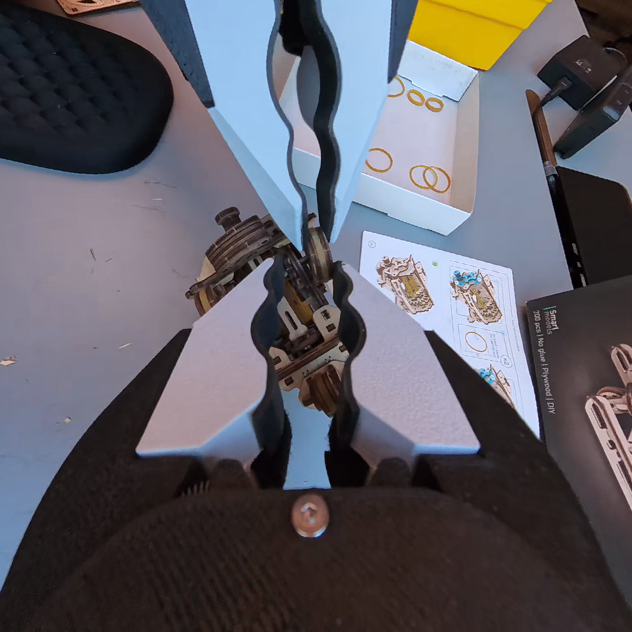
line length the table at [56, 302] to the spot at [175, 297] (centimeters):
6.6
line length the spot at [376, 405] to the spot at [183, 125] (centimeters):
27.3
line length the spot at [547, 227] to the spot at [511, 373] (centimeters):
16.7
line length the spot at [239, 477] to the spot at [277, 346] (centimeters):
10.6
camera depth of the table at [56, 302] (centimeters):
19.2
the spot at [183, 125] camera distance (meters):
0.246
